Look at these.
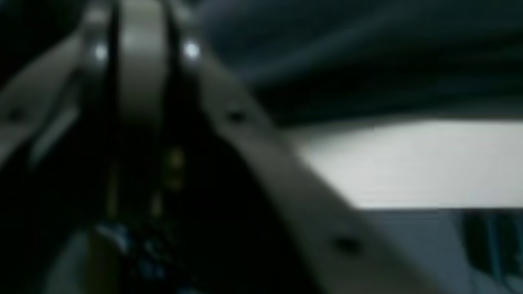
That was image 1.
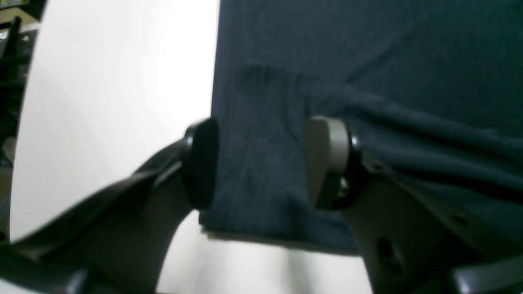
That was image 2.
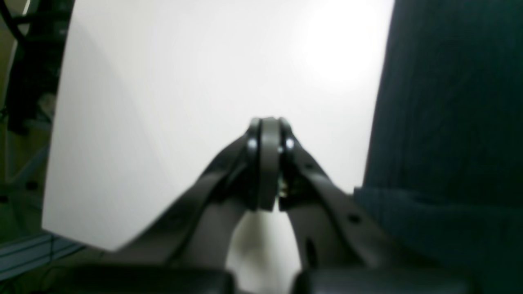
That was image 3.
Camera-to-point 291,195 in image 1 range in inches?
3.0 inches
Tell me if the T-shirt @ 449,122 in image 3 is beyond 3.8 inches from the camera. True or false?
True
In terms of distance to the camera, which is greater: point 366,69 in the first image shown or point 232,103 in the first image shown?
Point 366,69 in the first image shown
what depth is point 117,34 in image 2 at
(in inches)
8.6 inches
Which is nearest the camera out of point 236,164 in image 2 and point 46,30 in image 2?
Point 236,164 in image 2
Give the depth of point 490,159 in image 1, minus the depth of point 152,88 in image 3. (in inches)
4.0 inches
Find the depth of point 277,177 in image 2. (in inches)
7.3 inches
